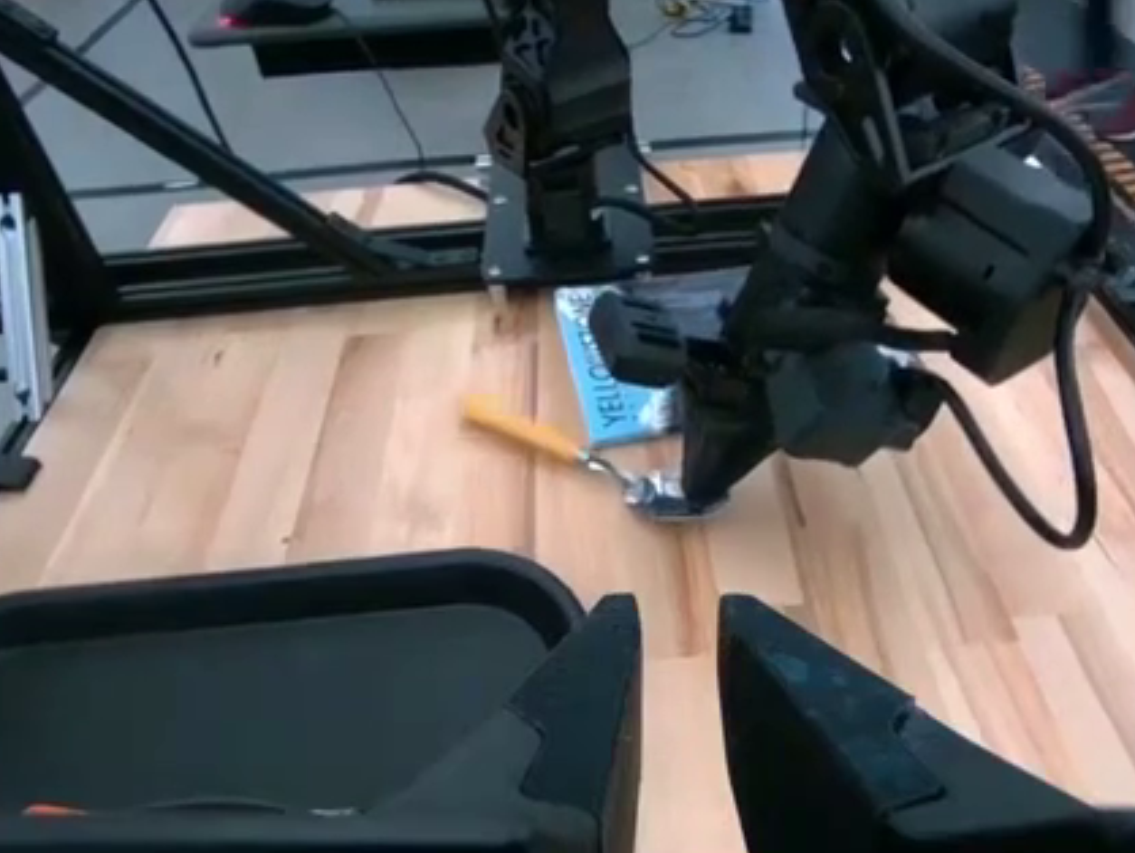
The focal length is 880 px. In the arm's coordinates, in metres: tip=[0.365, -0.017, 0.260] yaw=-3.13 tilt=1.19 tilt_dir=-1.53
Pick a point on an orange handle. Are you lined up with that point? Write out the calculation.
Orange handle: pixel (511, 427)
Spot straight below the gripper: below the image
Offset right in the image ≈ -0.084 m
Offset up in the image ≈ 0.353 m
Image right, in the arm's axes = (cos(yaw), sin(yaw)) = (cos(-3.13), sin(-3.13)) = (-1.000, -0.012)
Image up, in the arm's axes = (-sin(yaw), cos(yaw)) = (0.012, -1.000)
Move = offset right × image right + offset up × image up = -0.084 × (-1.000, -0.012) + 0.353 × (0.012, -1.000) = (0.088, -0.352) m
Target = tip + move = (0.365, -0.017) + (0.088, -0.352) = (0.453, -0.369) m
Distance to move = √(0.088² + (-0.352)²) = 0.363 m
Lined up (within 0.02 m)? 0.363 ≥ 0.02, so no
